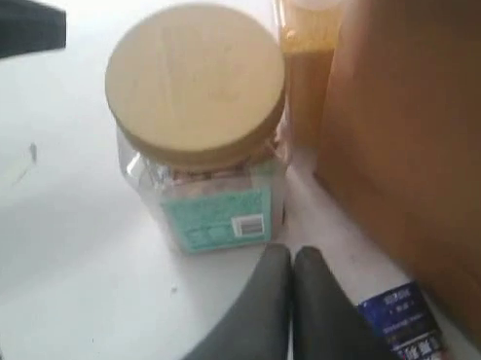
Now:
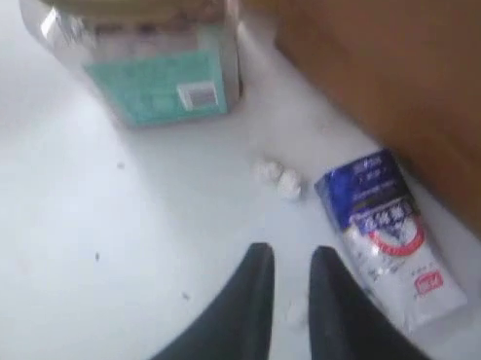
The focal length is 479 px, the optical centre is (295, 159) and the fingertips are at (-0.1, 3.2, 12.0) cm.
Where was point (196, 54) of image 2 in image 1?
[251, 192]
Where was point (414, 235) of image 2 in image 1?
out of view
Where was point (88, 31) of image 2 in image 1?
[169, 175]
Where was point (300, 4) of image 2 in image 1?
[342, 149]
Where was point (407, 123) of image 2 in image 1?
[432, 259]
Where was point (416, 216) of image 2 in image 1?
[443, 352]
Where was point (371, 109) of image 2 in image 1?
[399, 243]
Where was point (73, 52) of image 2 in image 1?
[155, 191]
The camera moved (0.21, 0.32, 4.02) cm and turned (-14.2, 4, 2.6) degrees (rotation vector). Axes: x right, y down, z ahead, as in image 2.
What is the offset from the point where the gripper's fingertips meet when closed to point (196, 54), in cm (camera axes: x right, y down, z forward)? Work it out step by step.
Same point in image 1: (251, 192)
Lens distortion: small
Without the rotation = (251, 192) rotated by (14.2, -4, -2.6) degrees = (215, 75)
Parallax in y = 75 − 54 = 21 px
Pixels from centre = 75 − 159 = -84 px
Depth = (focal length × move down − pixels from centre × move ahead) / parallax = (479 × 0.32 − (-84) × 4.02) / 21 = (153.28 − (-337.68)) / 21 = 490.96 / 21 = 23.4 cm
Right of the camera = (x − centre x) × depth / focal length = (196 − 295) × 23.4 / 479 = -4.8 cm
Down from the camera = (y − centre y) × depth / focal length = (54 − 159) × 23.4 / 479 = -5.1 cm
Offset = (right, down, depth) − fingertips = (-4.8, -5.1, 23.4) − (-0.1, 3.2, 12.0) = (-4.7, -8.3, 11.4) cm
Is that point where the fingertips would close? no
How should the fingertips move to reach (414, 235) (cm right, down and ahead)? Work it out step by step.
Same point in image 1: out of view, so can't triangulate
Depth ≈ 27.2 cm
Right of the camera = (x − centre x) × depth / focal length = (414 − 295) × 27.2 / 479 = 6.8 cm
Down from the camera = (y − centre y) × depth / focal length = (235 − 159) × 27.2 / 479 = 4.3 cm
Offset = (right, down, depth) − fingertips = (6.8, 4.3, 27.2) − (-0.1, 3.2, 12.0) = (6.9, 1.1, 15.2) cm
Is that point where the fingertips would close? no
